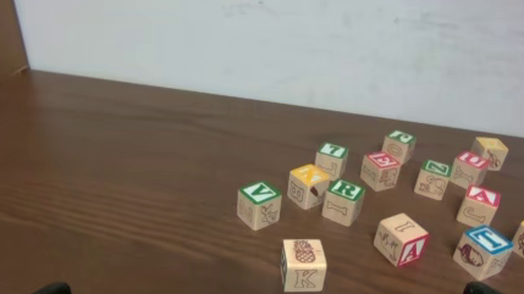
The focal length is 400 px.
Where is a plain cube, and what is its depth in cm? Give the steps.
Position in the image: (302, 265)
Opposite edges: (303, 239), (303, 292)
Size in pixels = 292 − 239 = 53 px
Physical size ≈ 4.0 cm
Distance from the camera = focal length × physical size ÷ size in pixels = 400 × 4.0 ÷ 53 = 30.2 cm
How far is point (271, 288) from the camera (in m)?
0.311
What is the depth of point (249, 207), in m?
0.360
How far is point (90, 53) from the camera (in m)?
0.653
